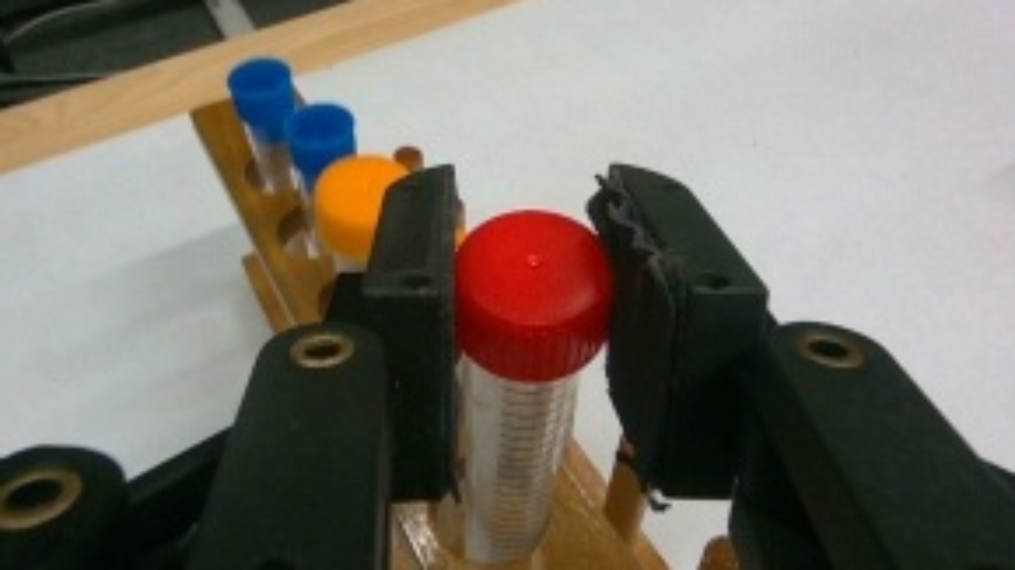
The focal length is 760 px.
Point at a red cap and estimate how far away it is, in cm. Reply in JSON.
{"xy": [533, 278], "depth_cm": 8.9}
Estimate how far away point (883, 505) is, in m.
0.052
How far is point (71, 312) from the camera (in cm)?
30.2
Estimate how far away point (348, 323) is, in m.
0.075
